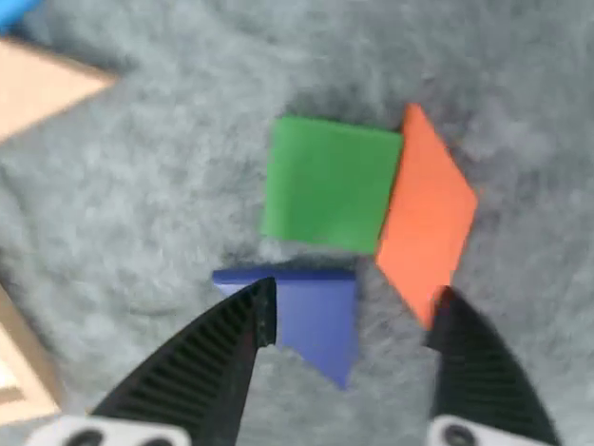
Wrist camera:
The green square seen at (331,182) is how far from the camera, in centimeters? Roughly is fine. 13
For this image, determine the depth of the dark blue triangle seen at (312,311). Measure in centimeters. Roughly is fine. 15
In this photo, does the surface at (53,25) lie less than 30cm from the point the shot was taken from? yes
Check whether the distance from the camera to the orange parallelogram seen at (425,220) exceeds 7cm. yes
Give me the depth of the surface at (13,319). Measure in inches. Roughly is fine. 6
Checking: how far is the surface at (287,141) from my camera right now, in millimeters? 123
